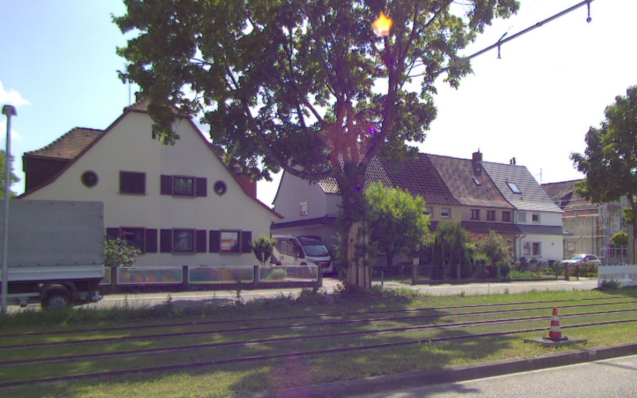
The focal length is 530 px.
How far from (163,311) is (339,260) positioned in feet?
22.2

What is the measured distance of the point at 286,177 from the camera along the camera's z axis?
43.5 meters

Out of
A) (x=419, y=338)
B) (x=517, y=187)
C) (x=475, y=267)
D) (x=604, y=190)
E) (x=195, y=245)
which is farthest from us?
(x=517, y=187)

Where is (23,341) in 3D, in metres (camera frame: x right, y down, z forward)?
(-4.91, 2.29, 8.85)

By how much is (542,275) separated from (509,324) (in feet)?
81.4

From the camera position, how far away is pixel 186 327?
10.7 meters

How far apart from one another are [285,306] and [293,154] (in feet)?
17.5

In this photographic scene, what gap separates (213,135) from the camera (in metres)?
17.2

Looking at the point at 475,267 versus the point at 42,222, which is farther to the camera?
the point at 475,267

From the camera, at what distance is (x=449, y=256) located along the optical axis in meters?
30.5

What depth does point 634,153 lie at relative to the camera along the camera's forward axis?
2442 cm

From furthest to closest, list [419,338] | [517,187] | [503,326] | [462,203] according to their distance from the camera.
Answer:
[517,187], [462,203], [503,326], [419,338]

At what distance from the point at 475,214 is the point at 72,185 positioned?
103 ft

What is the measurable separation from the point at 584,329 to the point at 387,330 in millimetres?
3770

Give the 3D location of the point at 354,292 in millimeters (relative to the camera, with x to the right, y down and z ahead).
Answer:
(1177, 2903, 16788)

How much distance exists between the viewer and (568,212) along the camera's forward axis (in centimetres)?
5457

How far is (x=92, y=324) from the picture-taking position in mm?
10819

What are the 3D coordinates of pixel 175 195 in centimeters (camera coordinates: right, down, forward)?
(-759, -13, 2865)

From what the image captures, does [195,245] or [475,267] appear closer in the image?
[195,245]

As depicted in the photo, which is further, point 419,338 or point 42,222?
point 42,222

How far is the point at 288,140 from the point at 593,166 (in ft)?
55.2

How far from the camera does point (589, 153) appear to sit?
26370 mm

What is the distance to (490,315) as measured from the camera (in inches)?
485
